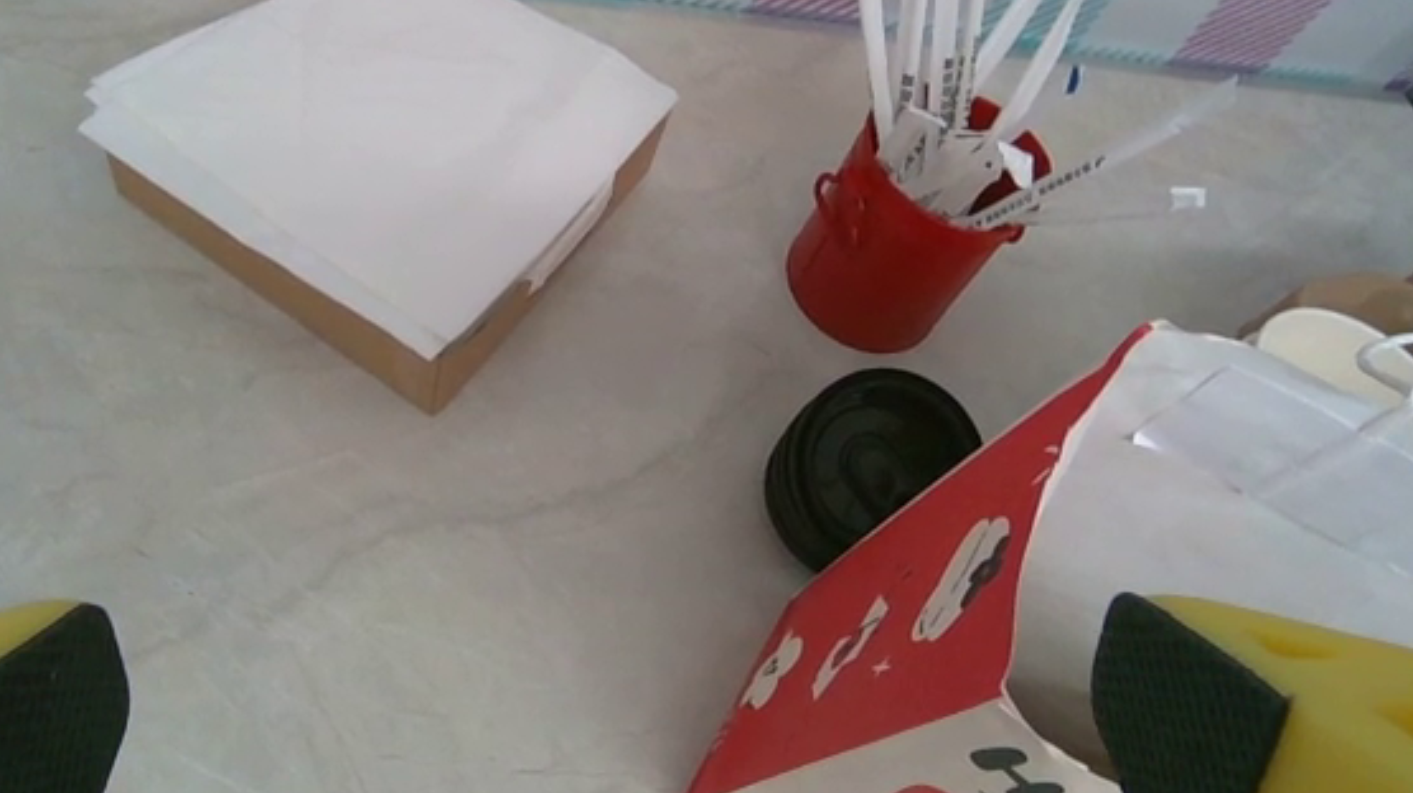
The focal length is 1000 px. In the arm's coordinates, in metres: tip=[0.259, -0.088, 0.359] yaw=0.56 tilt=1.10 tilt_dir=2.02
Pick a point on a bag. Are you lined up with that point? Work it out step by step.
Bag: pixel (895, 654)
Going straight down, the gripper lands: below the picture
Error right in the picture ≈ 0.114 m
Error up in the picture ≈ 0.048 m
Picture right, in the arm's axes = (cos(yaw), sin(yaw)) = (cos(0.56), sin(0.56)) = (0.847, 0.531)
Picture up, in the arm's axes = (-sin(yaw), cos(yaw)) = (-0.531, 0.847)
Move = error right · picture right + error up · picture up = 0.114 · (0.847, 0.531) + 0.048 · (-0.531, 0.847) = (0.071, 0.101) m
Goal = tip + move = (0.259, -0.088) + (0.071, 0.101) = (0.330, 0.013) m
Length of the move = √(0.071² + 0.101²) = 0.123 m
Lined up (within 0.02 m)? 0.123 ≥ 0.02, so no
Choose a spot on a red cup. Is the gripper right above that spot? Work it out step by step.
Red cup: pixel (895, 260)
Going straight down, the gripper lands: below the picture
Error right in the picture ≈ 0.204 m
Error up in the picture ≈ 0.267 m
Picture right, in the arm's axes = (cos(yaw), sin(yaw)) = (cos(0.56), sin(0.56)) = (0.847, 0.531)
Picture up, in the arm's axes = (-sin(yaw), cos(yaw)) = (-0.531, 0.847)
Move = error right · picture right + error up · picture up = 0.204 · (0.847, 0.531) + 0.267 · (-0.531, 0.847) = (0.031, 0.334) m
Goal = tip + move = (0.259, -0.088) + (0.031, 0.334) = (0.290, 0.246) m
Length of the move = √(0.031² + 0.334²) = 0.335 m
Lined up (within 0.02 m)? 0.335 ≥ 0.02, so no
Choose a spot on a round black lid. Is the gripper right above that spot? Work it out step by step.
Round black lid: pixel (870, 463)
Going straight down, the gripper lands: below the picture
Error right in the picture ≈ 0.190 m
Error up in the picture ≈ 0.173 m
Picture right, in the arm's axes = (cos(yaw), sin(yaw)) = (cos(0.56), sin(0.56)) = (0.847, 0.531)
Picture up, in the arm's axes = (-sin(yaw), cos(yaw)) = (-0.531, 0.847)
Move = error right · picture right + error up · picture up = 0.190 · (0.847, 0.531) + 0.173 · (-0.531, 0.847) = (0.069, 0.247) m
Goal = tip + move = (0.259, -0.088) + (0.069, 0.247) = (0.328, 0.159) m
Length of the move = √(0.069² + 0.247²) = 0.256 m
Lined up (within 0.02 m)? 0.256 ≥ 0.02, so no
